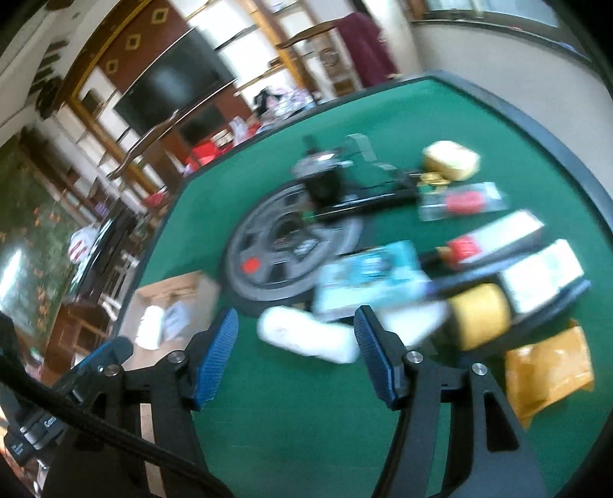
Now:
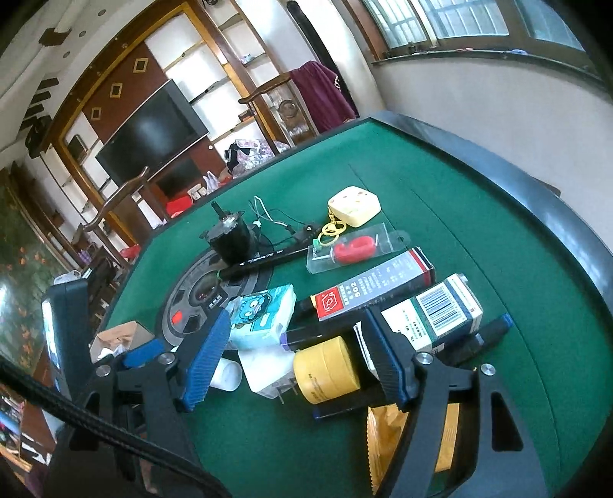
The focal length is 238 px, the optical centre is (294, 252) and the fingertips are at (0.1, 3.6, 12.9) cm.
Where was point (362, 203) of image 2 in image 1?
[463, 158]
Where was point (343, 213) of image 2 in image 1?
[444, 166]
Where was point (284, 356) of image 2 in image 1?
[427, 306]
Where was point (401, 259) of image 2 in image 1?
[518, 215]
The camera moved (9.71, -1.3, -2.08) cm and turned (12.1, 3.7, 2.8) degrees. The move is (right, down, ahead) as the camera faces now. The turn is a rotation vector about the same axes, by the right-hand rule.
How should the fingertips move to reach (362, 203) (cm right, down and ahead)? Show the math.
In image 1: (463, 158)
Lens distortion: too large to triangulate
Depth by eye: about 25.4 cm
Right of the camera: about 7.6 cm
Down from the camera: about -5.5 cm
From the fingertips = (right, down, depth) - fingertips = (7.6, -5.5, 25.4) - (0.1, 3.6, 12.9) = (7.5, -9.1, 12.5) cm
If I closed now, would that point be between the fingertips? no
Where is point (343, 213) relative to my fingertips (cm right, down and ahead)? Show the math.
In image 1: (444, 166)
Lens distortion: too large to triangulate
Depth by eye: about 26.1 cm
Right of the camera: about 5.5 cm
Down from the camera: about -4.4 cm
From the fingertips = (right, down, depth) - fingertips = (5.5, -4.4, 26.1) - (0.1, 3.6, 12.9) = (5.4, -8.0, 13.2) cm
If I closed now, would that point be between the fingertips? no
